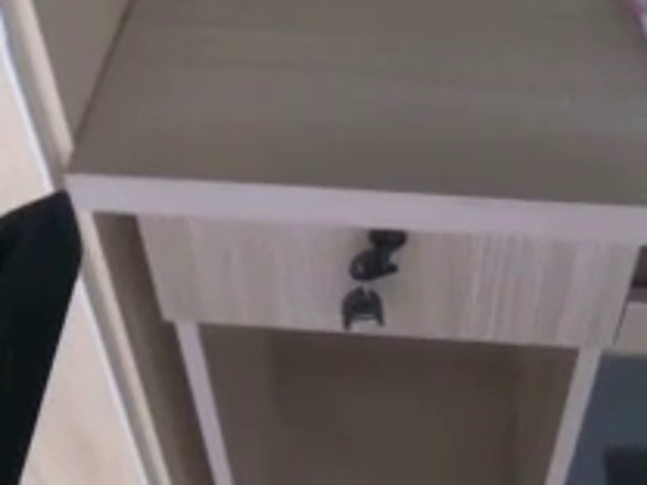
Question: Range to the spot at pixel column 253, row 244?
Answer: about 55.7 cm

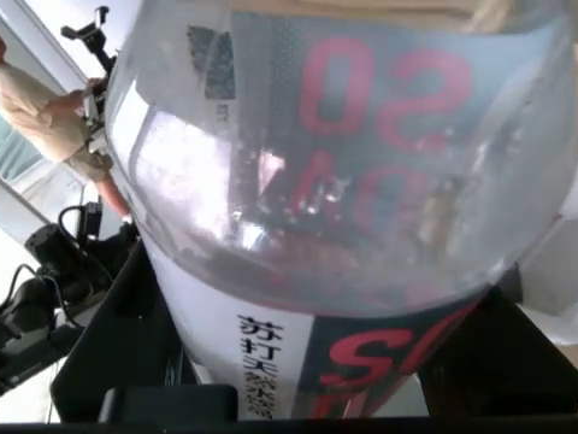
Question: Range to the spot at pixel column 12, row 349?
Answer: about 53.2 cm

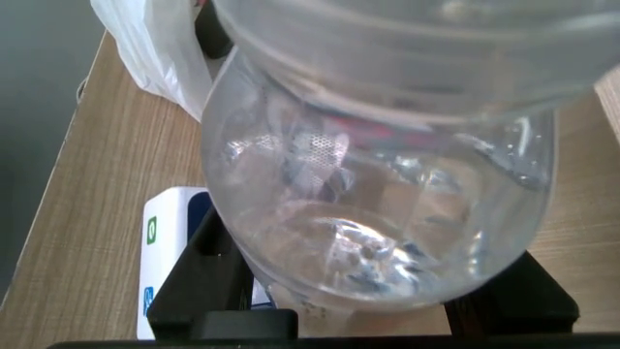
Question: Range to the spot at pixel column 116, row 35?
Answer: about 24.4 cm

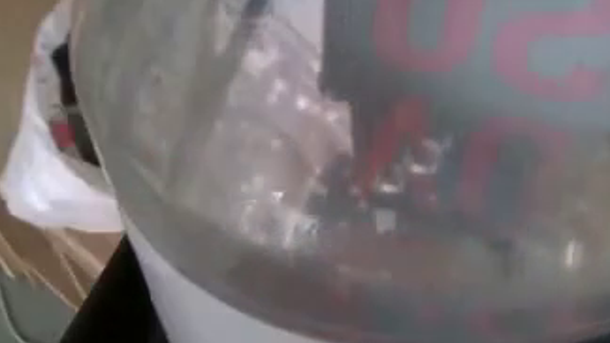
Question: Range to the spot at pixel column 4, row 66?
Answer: about 69.6 cm

